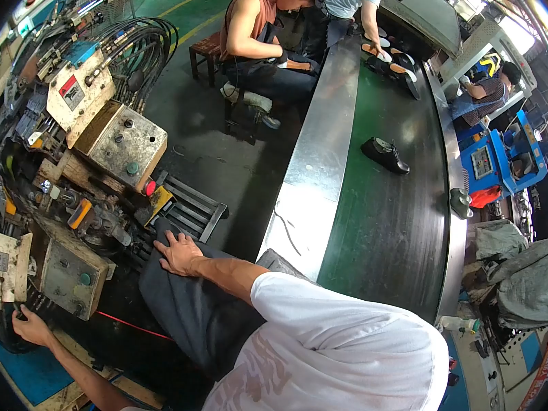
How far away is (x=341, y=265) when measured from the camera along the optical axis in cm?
76.1

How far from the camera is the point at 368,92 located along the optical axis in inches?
41.35

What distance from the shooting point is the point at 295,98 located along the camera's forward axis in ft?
3.785

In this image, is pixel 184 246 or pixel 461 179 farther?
pixel 461 179

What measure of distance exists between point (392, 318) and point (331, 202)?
0.636 metres

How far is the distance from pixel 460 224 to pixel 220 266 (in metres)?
1.410

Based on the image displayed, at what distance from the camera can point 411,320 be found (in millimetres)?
155

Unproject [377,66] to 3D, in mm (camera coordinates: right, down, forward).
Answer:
(735, -987, 1130)

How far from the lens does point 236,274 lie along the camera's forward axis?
359 mm

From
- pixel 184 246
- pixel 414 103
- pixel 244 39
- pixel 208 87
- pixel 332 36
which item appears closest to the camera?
pixel 184 246

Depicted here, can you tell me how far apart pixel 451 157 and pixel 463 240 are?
0.617 m

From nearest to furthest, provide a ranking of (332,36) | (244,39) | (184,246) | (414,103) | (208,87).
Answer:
(184,246) → (244,39) → (332,36) → (414,103) → (208,87)

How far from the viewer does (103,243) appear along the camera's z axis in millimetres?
955

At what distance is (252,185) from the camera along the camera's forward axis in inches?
57.40

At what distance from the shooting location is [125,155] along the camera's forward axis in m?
0.583

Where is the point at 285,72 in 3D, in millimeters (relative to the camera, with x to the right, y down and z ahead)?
(57, -711, 971)

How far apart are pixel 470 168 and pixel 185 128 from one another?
3337 millimetres

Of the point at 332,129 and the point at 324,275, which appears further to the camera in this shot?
the point at 332,129

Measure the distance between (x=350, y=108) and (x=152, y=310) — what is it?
1199mm

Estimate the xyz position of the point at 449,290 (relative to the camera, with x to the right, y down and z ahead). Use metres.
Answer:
(0.987, 0.491, 0.805)

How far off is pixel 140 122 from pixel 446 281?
1.612 m

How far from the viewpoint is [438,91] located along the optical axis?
137.4 cm

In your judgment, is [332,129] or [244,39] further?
[332,129]
